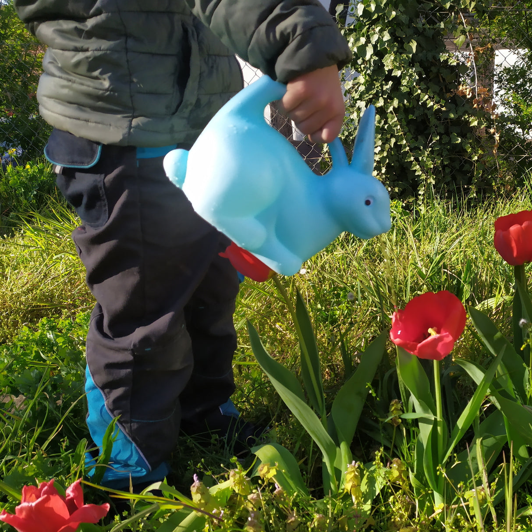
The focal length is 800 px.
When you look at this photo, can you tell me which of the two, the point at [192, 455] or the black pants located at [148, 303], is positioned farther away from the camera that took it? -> point at [192, 455]
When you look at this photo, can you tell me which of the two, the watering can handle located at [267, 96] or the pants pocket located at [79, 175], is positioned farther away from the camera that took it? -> pants pocket
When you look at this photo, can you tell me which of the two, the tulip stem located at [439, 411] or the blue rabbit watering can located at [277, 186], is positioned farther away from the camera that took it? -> tulip stem
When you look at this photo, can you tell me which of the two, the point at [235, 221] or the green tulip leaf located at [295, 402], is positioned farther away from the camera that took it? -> green tulip leaf located at [295, 402]
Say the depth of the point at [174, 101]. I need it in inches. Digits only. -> 37.9
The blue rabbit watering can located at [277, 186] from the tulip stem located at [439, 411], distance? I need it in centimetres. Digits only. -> 34.7
